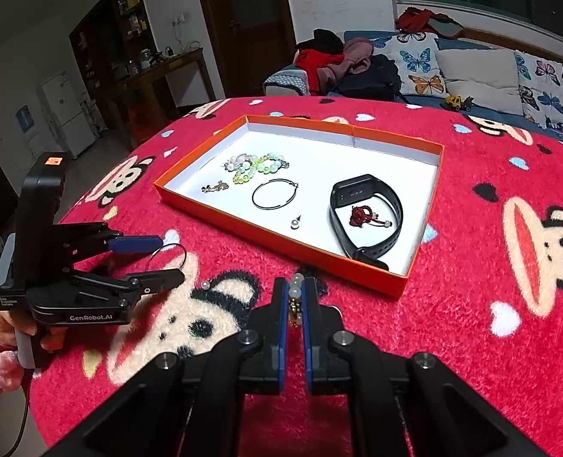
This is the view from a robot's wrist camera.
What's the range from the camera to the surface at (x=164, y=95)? Roughly 2.63 m
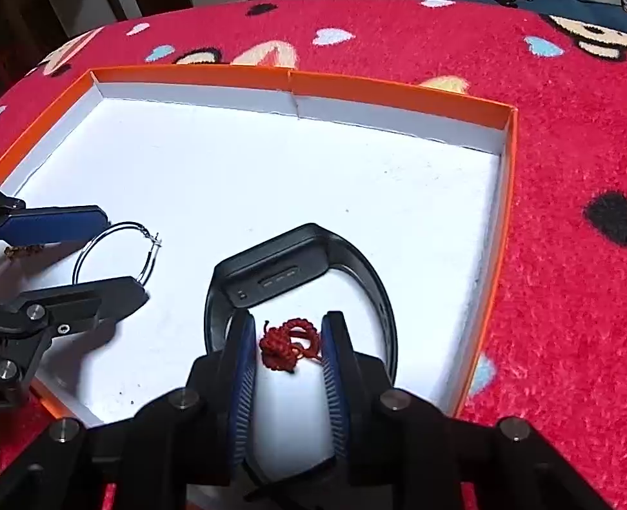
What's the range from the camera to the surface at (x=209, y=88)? Roughly 0.22 m
